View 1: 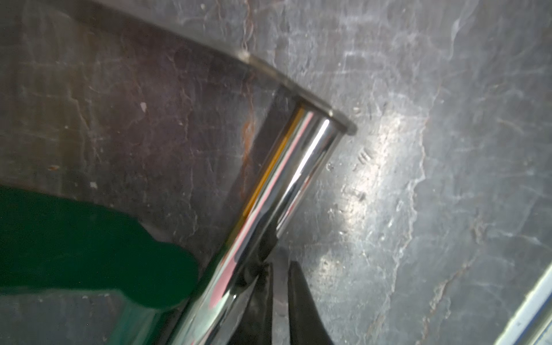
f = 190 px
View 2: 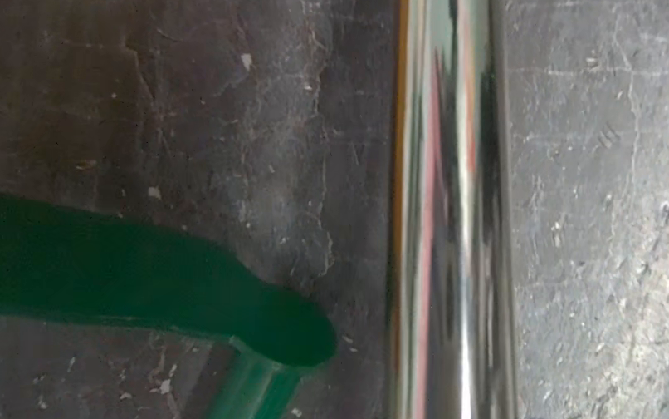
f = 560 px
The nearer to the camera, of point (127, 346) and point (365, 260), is point (365, 260).
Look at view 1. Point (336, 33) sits 3.5 inches from the camera.
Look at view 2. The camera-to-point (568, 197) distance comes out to 6.3 inches.
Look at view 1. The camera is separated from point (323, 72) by 3.6 inches.
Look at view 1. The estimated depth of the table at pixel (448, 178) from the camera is 3.7 inches.
